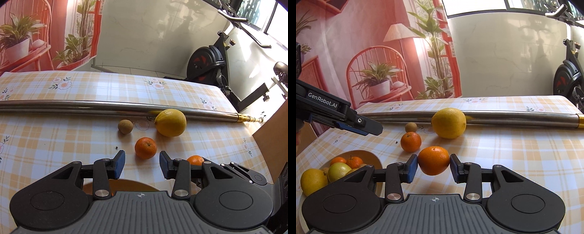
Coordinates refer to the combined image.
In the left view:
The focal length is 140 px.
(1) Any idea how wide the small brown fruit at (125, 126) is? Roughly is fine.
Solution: ~28 millimetres
